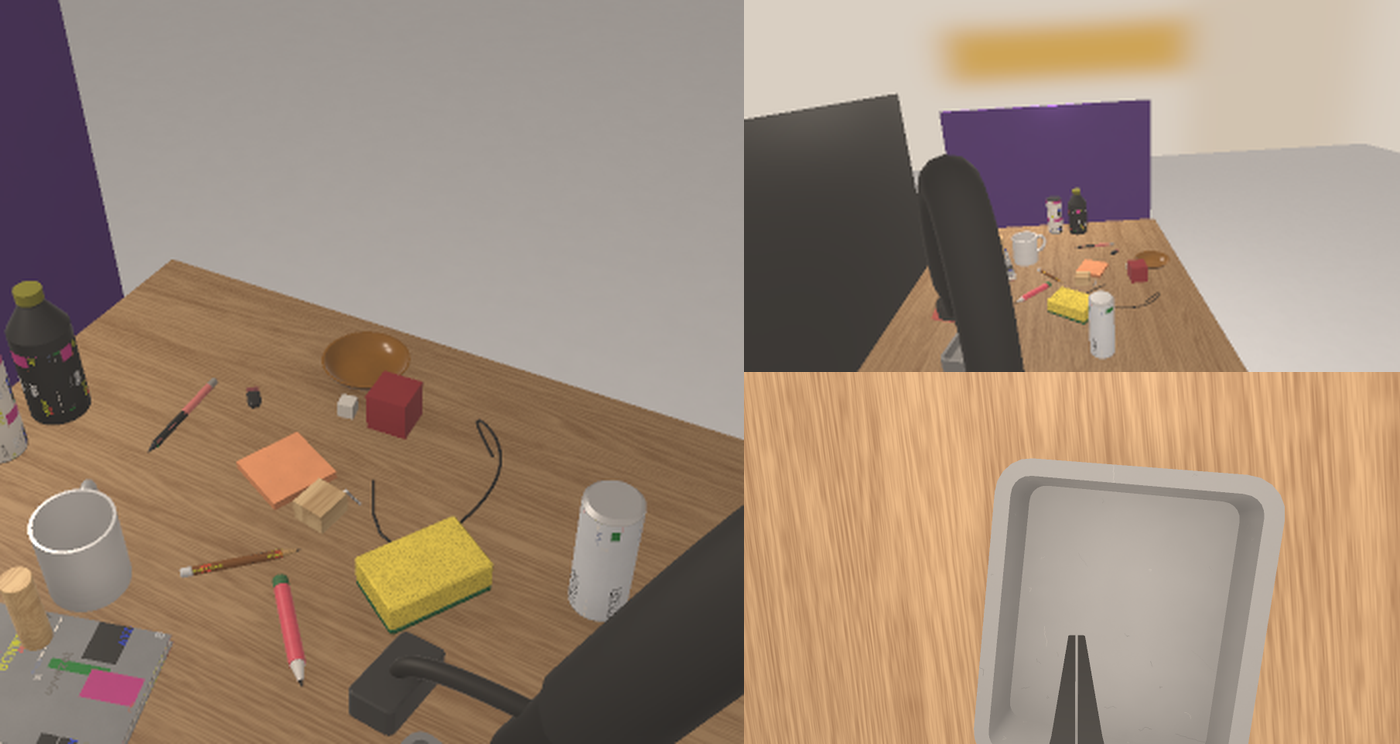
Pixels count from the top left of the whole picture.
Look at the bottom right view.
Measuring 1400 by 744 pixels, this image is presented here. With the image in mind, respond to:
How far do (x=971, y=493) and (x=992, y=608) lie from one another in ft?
0.210

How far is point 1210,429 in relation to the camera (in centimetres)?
14.7

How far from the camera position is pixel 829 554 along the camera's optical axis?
18.4cm

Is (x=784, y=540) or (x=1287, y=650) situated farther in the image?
(x=784, y=540)

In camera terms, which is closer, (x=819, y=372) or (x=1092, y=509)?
(x=1092, y=509)

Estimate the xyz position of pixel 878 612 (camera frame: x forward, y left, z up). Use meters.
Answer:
(0.181, 0.107, -0.030)

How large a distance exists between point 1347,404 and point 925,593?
0.704 feet

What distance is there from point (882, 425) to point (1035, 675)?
0.153 m

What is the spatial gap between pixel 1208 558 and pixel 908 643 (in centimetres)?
16.1

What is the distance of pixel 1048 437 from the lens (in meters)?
0.159

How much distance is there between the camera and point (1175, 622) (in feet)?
0.497

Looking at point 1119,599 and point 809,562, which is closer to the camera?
point 1119,599

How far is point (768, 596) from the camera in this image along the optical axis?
0.631ft

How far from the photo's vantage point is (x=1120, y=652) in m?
0.157

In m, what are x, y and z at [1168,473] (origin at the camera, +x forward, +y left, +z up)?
(0.123, -0.036, 0.032)

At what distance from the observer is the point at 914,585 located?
0.176 m

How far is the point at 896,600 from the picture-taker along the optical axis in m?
0.178
